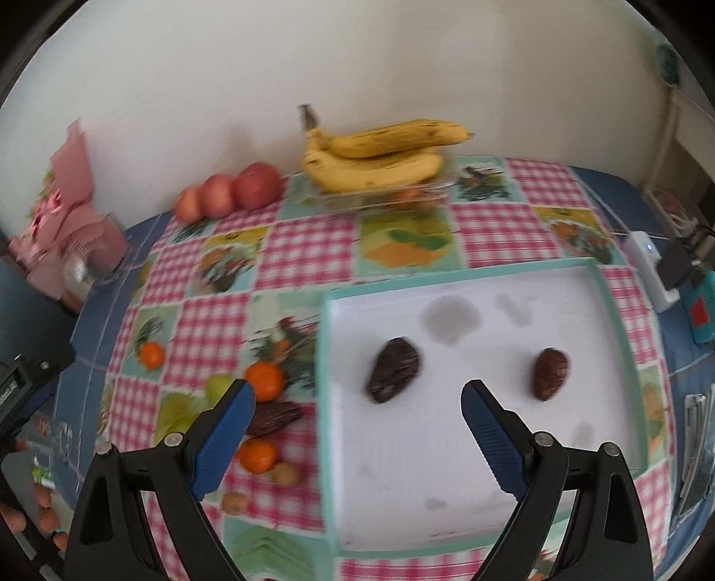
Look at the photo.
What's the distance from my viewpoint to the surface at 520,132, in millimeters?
313 millimeters
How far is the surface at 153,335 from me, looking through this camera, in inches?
12.3 inches
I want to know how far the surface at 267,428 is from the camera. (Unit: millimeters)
204 millimeters
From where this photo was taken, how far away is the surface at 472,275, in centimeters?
23.3 centimeters
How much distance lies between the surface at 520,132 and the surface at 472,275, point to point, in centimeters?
30.7 centimeters
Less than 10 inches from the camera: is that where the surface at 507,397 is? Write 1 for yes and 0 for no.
1
